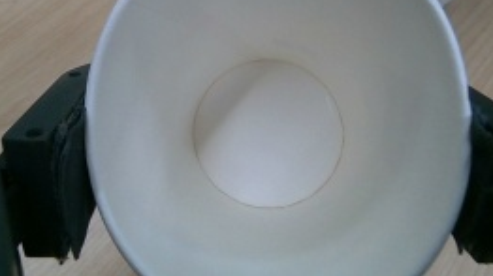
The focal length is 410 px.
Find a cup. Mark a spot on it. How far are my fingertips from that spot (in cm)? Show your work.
Where the fingertips would meet: at (247, 90), depth ≈ 11.2 cm
Cup: at (277, 119), depth ≈ 12.2 cm
Forward = object depth - fingertip depth = 12.2 - 11.2 = 1.0 cm
Right of the fingertips ≈ 1.0 cm
Down from the fingertips ≈ 0.9 cm
Distance = √(forward² + right² + down²) = √(1.0² + 1.0² + 0.9²) = 1.7 cm
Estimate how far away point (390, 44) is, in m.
0.089
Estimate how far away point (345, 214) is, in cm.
9.3
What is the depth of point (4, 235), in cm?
5.4
